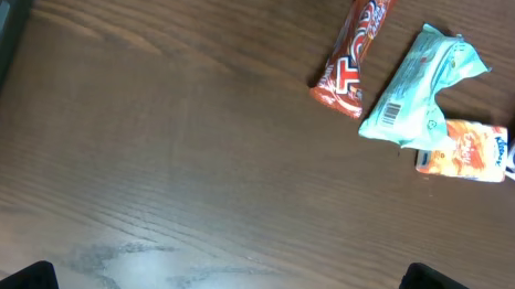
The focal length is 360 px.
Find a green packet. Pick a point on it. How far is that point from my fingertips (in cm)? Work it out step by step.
Where the fingertips would meet: pixel (224, 283), depth ≈ 9.5 cm
Green packet: pixel (406, 121), depth ≈ 33.2 cm
Forward = object depth - fingertip depth = 33.2 - 9.5 = 23.7 cm
Right of the fingertips ≈ 16.6 cm
Down from the fingertips ≈ -6.6 cm
Distance = sqrt(forward^2 + right^2 + down^2) = sqrt(23.7^2 + 16.6^2 + (-6.6)^2) = 29.7 cm
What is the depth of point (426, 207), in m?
0.365
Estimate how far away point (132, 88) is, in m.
0.356
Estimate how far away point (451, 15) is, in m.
0.364
